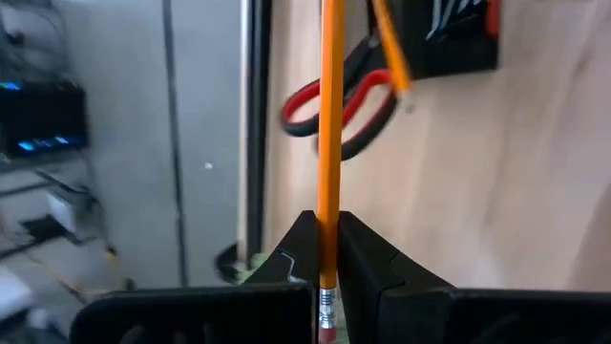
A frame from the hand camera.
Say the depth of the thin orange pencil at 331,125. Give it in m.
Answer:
0.089 meters.
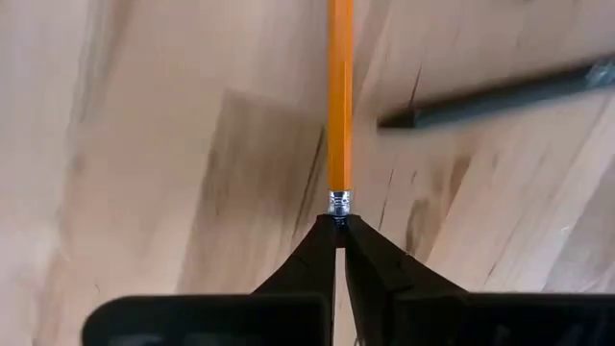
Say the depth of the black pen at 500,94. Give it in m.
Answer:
0.096 meters.
